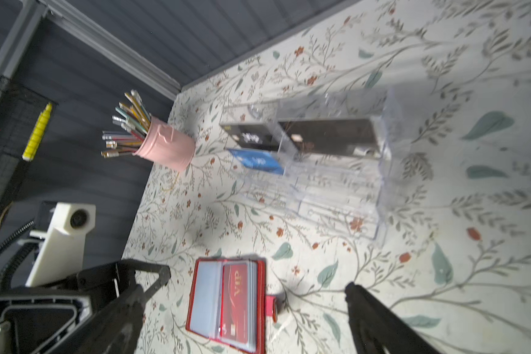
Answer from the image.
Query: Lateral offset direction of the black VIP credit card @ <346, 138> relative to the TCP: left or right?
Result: right
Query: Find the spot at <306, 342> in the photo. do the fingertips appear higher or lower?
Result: higher
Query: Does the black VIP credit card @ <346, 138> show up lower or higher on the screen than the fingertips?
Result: higher
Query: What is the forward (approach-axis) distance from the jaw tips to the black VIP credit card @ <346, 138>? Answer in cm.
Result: 10.1 cm
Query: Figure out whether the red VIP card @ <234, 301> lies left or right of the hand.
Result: left
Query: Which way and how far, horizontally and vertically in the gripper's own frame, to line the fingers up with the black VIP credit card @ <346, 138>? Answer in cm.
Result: right: 7.8 cm, up: 4.2 cm
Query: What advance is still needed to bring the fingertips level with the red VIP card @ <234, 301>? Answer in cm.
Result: 12.1 cm
